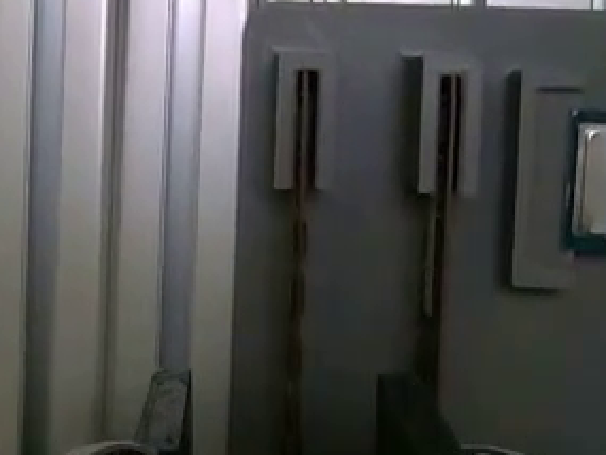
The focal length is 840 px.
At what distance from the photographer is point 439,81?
0.682 ft

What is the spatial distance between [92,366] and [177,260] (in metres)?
0.039

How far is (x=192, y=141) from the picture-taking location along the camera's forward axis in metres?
0.233

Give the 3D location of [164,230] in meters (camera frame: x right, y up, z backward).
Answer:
(-0.039, -0.001, -0.236)

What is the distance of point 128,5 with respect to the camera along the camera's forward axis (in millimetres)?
226

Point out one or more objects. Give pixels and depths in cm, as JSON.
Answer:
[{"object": "ram", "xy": [300, 300], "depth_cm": 23.4}, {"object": "grey tray", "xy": [375, 56], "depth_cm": 22.5}]

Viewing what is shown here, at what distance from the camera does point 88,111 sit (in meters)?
0.229

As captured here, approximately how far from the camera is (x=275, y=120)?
0.741 feet

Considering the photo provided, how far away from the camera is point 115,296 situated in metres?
0.238

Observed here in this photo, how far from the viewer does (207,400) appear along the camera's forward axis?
242 millimetres

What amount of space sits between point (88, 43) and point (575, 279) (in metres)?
0.148

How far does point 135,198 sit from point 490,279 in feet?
0.329

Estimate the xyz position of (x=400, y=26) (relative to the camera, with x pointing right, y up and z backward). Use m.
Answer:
(0.026, 0.054, -0.225)

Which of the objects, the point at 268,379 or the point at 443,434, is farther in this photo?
the point at 268,379

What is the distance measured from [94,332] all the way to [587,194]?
0.456ft

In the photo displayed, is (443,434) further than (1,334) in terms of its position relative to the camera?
No

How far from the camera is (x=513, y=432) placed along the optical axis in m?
0.244
